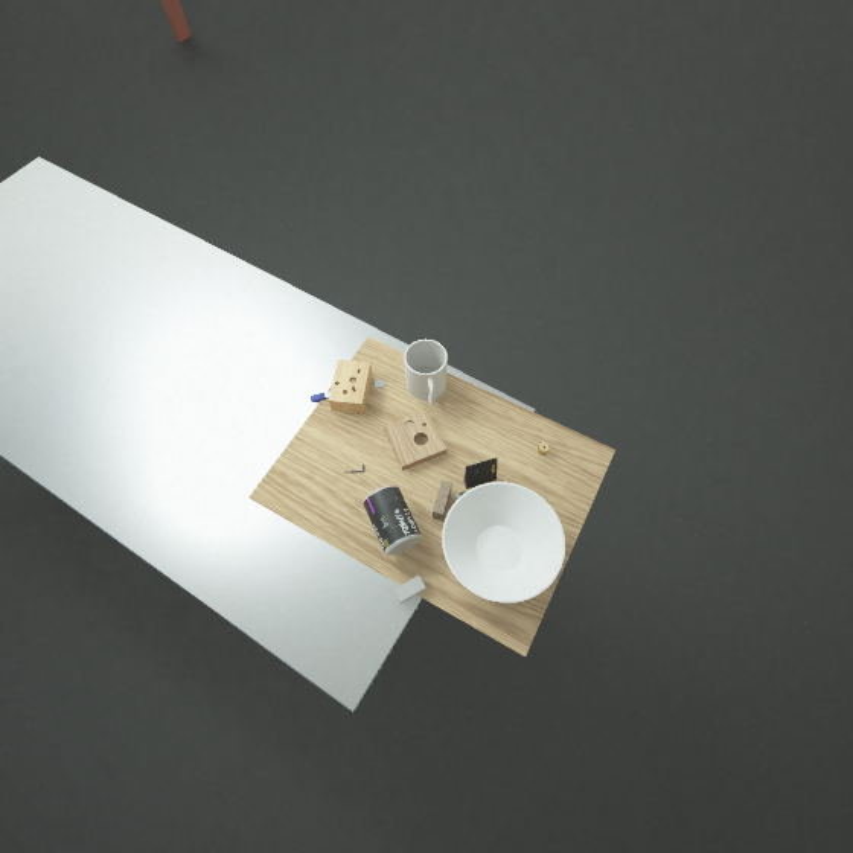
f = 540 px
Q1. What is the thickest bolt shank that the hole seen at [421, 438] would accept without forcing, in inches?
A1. About 1.2 inches.

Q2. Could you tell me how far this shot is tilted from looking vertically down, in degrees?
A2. About 28°.

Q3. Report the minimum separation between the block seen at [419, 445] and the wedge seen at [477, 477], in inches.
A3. About 2.7 inches.

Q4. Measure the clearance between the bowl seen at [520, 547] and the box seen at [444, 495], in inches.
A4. About 0.9 inches.

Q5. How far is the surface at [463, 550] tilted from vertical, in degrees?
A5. About 46°.

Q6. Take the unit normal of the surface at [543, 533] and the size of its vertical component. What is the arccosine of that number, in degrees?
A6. About 45°.

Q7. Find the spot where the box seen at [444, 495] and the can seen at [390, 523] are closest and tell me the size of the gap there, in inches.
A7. About 1.5 inches.

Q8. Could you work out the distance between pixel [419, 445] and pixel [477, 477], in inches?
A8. About 5.3 inches.

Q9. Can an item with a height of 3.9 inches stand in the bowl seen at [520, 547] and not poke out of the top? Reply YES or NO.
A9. NO.

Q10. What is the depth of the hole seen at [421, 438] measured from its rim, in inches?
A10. About 0.8 inches.

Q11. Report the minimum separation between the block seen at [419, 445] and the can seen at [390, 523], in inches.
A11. About 2.1 inches.

